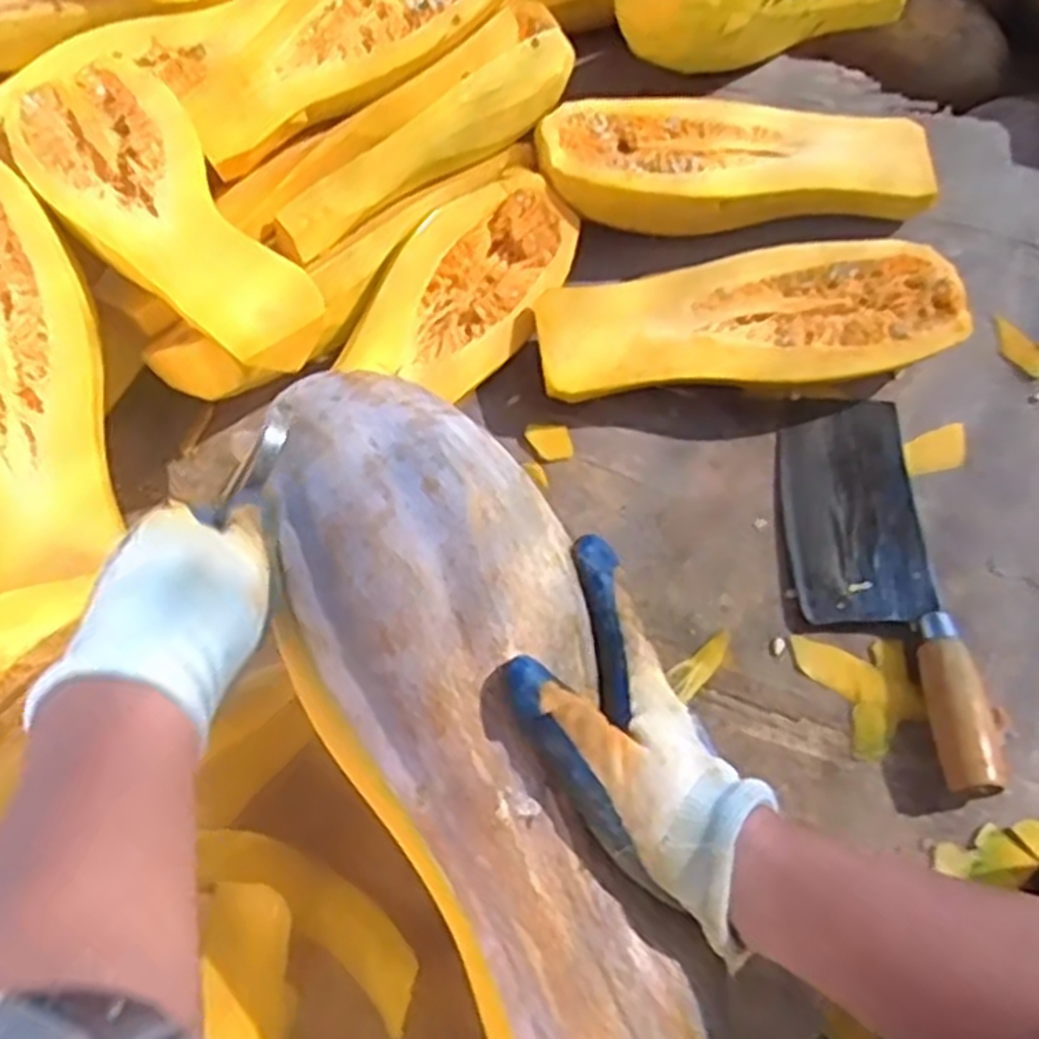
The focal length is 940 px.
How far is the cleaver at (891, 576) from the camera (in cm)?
57.3
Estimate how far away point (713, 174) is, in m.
0.70
